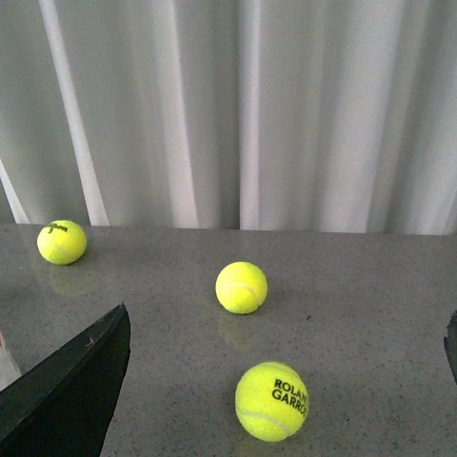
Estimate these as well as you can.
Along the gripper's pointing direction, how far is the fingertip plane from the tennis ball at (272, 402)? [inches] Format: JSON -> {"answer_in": 5.3}
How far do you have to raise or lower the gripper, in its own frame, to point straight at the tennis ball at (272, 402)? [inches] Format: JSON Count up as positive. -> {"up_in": -8.7}
